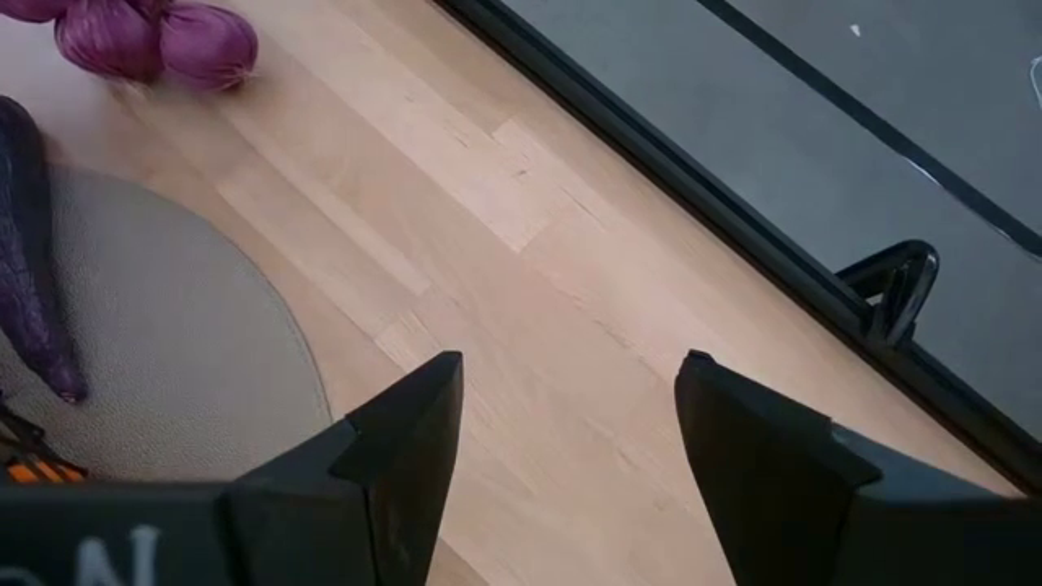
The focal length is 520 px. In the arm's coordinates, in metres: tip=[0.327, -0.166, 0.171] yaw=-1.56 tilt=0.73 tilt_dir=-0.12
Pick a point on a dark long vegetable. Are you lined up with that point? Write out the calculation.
Dark long vegetable: pixel (30, 310)
Spot straight below the gripper: (498, 445)
Gap right in the image ≈ -0.219 m
Gap up in the image ≈ 0.054 m
Image right, in the arm's axes = (cos(yaw), sin(yaw)) = (cos(-1.56), sin(-1.56)) = (0.011, -1.000)
Image up, in the arm's axes = (-sin(yaw), cos(yaw)) = (1.000, 0.011)
Move = gap right * image right + gap up * image up = -0.219 * (0.011, -1.000) + 0.054 * (1.000, 0.011) = (0.052, 0.220) m
Target = tip + move = (0.327, -0.166) + (0.052, 0.220) = (0.379, 0.054) m
Length of the move = sqrt(0.052^2 + 0.220^2) = 0.226 m
Lined up (within 0.02 m)? 0.226 >= 0.02, so no
